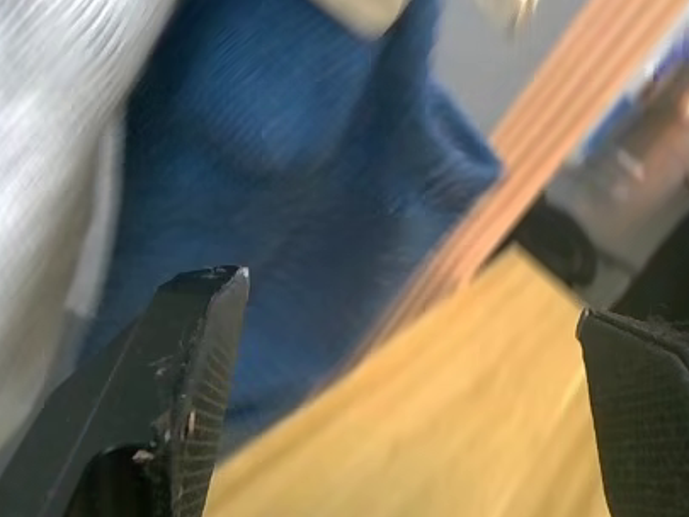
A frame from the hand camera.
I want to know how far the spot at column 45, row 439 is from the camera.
2.4 inches

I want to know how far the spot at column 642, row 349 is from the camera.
3.3 inches

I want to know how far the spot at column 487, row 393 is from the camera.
13.3 inches

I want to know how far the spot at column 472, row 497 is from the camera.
11.2 inches

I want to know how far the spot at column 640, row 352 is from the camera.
3.3 inches

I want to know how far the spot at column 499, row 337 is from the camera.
14.8 inches

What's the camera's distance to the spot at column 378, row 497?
10.4 inches

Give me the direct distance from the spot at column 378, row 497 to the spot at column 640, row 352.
7.8 inches

